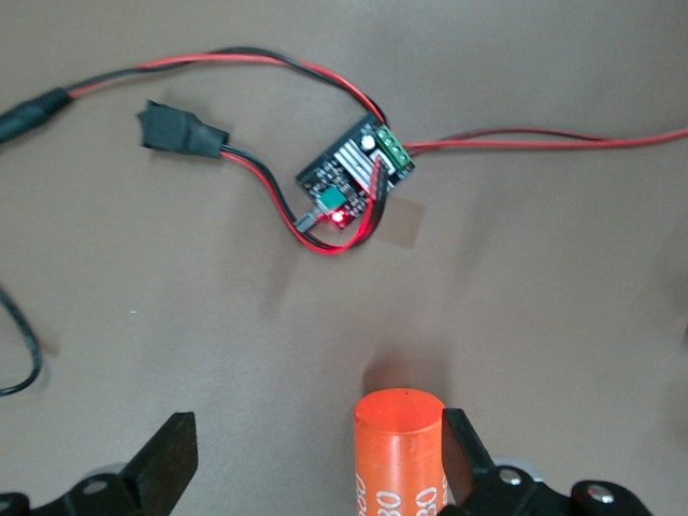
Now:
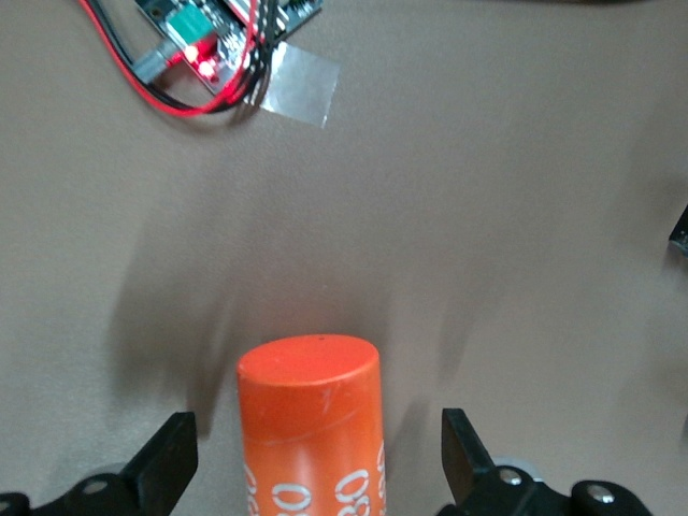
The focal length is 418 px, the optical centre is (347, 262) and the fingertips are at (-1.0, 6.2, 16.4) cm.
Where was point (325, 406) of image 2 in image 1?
[411, 448]
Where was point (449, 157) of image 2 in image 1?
[503, 265]
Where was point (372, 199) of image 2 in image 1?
[444, 296]
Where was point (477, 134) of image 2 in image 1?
[525, 248]
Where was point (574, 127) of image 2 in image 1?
[604, 240]
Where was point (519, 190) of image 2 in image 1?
[557, 287]
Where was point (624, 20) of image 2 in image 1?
[650, 158]
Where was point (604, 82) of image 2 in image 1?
[631, 205]
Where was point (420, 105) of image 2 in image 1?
[482, 230]
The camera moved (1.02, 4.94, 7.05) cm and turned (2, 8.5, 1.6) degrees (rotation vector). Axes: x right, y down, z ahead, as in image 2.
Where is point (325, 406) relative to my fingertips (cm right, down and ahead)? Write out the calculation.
In image 1: (411, 448)
Lens distortion: small
Corrected for the turn = (411, 448) rotated by (-2, -8.5, -1.6) degrees = (354, 462)
Disparity in y = 462 - 406 = 56 px
Pixels from centre = 462 - 262 = 200 px
Depth = (focal length × move down - pixels from centre × move ahead) / disparity = (418 × 4.94 - 200 × 7.05) / 56 = (2064.92 - 1410) / 56 = 654.92 / 56 = 11.7 cm
Right of the camera = (x - centre x) × depth / focal length = (325 - 347) × 11.7 / 418 = -0.6 cm
Down from the camera = (y - centre y) × depth / focal length = (406 - 262) × 11.7 / 418 = 4.0 cm
From the fingertips = (right, down, depth) - fingertips = (-0.6, 4.0, 11.7) - (-1.0, 6.2, 16.4) = (0.4, -2.2, -4.7) cm
Would the fingertips close on that exact spot? no
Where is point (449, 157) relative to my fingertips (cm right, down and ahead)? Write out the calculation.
In image 1: (503, 265)
Lens distortion: small
Corrected for the turn = (503, 265) rotated by (-2, -8.5, -1.6) degrees = (436, 276)
Disparity in y = 276 - 157 = 119 px
Pixels from centre = 276 - 262 = 14 px
Depth = (focal length × move down - pixels from centre × move ahead) / disparity = (418 × 4.94 - 14 × 7.05) / 119 = (2064.92 - 98.7) / 119 = 1966.22 / 119 = 16.5 cm
Right of the camera = (x - centre x) × depth / focal length = (449 - 347) × 16.5 / 418 = 4.0 cm
Down from the camera = (y - centre y) × depth / focal length = (157 - 262) × 16.5 / 418 = -4.1 cm
From the fingertips = (right, down, depth) - fingertips = (4.0, -4.1, 16.5) - (-1.0, 6.2, 16.4) = (5.0, -10.3, 0.1) cm
Would the fingertips close on that exact spot? no
